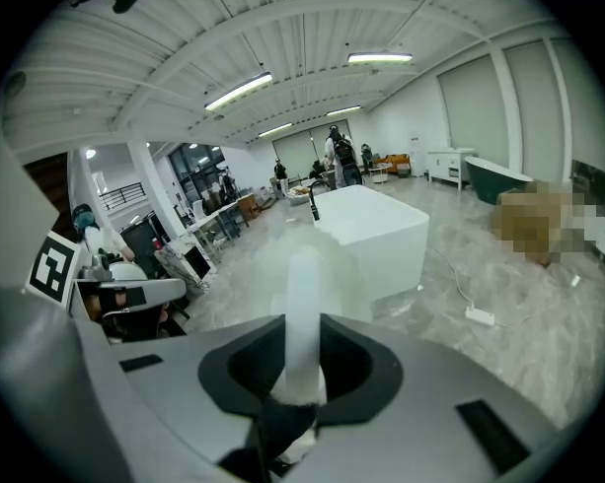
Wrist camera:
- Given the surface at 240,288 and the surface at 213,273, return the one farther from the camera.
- The surface at 213,273
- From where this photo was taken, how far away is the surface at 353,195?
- 6.5 feet
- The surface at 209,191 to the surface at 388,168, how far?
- 27.1 feet
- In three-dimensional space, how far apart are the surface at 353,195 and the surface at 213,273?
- 7.8 feet
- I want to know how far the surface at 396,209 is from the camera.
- 3.3 feet
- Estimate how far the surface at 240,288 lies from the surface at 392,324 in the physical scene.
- 5.2 feet
